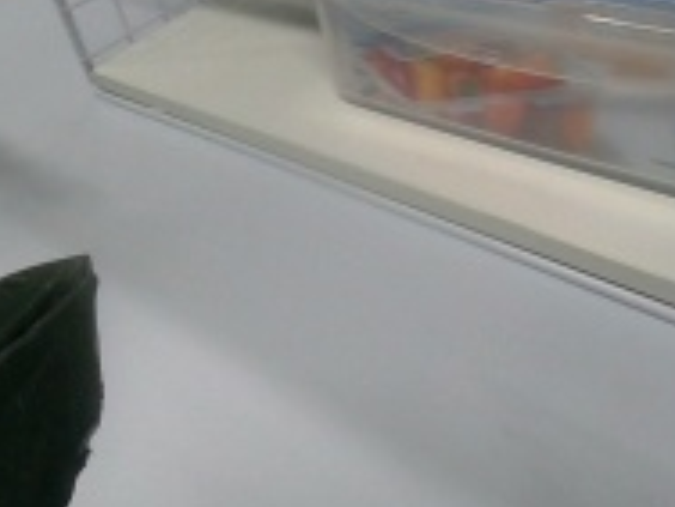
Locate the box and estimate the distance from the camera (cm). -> x=655, y=1, 21 centimetres
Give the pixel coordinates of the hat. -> The camera can't see the hat from here.
